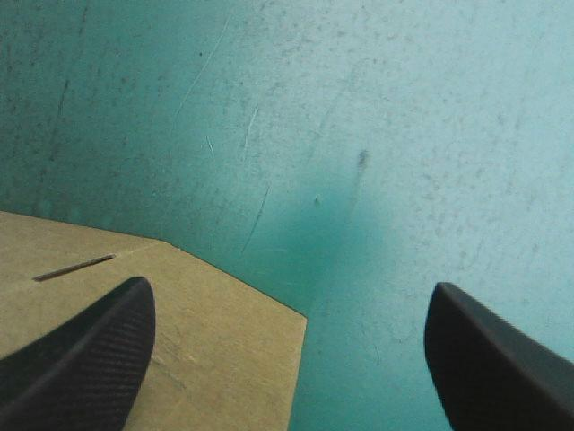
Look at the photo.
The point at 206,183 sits 10.9 in from the camera.
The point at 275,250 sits 10.8 in from the camera.
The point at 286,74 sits 10.7 in from the camera.
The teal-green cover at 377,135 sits 10.5 in from the camera.
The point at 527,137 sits 10.2 in from the camera.
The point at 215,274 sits 10.4 in from the camera.
